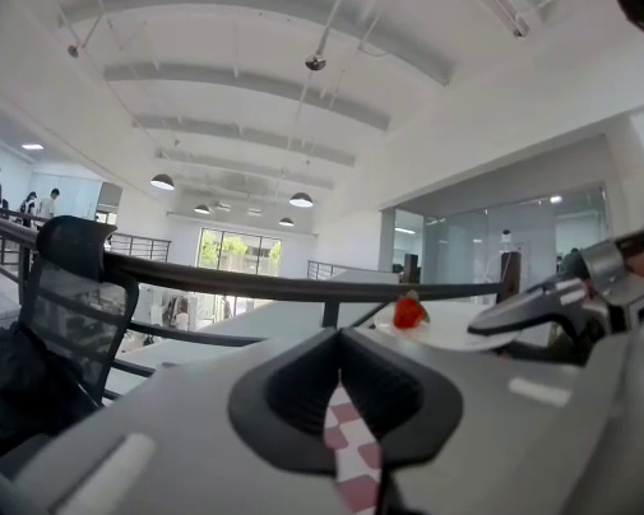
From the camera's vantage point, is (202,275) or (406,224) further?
(406,224)

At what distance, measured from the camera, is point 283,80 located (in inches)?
88.90

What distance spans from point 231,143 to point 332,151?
7.898ft

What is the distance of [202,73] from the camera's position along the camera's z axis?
1971 millimetres

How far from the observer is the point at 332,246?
221.98 inches

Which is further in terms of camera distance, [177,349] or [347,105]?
[347,105]

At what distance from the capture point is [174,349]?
5.031 feet

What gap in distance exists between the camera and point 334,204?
18.299ft

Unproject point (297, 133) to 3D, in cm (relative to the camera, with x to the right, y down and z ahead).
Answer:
(-53.6, -259.4, 352.4)

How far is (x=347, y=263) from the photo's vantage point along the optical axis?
4.735m

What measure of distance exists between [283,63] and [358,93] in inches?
49.06

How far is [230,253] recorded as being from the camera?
556.9 cm

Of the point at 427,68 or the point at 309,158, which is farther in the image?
the point at 309,158

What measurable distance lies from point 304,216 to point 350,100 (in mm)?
4023

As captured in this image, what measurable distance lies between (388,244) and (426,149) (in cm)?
192.8

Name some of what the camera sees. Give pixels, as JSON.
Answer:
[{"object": "strawberry", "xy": [409, 311]}, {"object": "plate", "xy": [446, 338]}]

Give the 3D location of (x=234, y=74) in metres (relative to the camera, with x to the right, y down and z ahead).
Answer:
(-1.443, -2.820, 2.098)

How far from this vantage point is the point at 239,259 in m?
5.632
